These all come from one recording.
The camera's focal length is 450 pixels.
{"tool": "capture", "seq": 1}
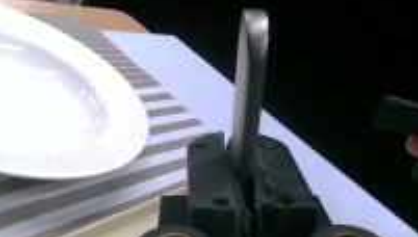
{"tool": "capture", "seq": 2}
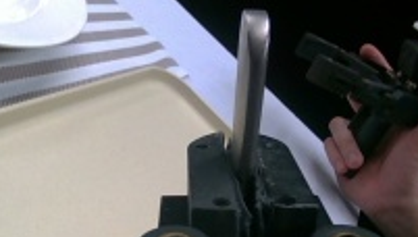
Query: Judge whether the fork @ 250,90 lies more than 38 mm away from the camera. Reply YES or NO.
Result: YES
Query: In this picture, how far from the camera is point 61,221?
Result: approximately 212 mm
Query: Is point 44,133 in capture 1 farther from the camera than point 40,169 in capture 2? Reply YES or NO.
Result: YES
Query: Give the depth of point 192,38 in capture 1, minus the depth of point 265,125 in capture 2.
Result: 857 mm
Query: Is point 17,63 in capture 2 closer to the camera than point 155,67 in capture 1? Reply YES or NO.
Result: YES
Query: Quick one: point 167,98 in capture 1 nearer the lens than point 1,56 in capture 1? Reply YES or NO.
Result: NO
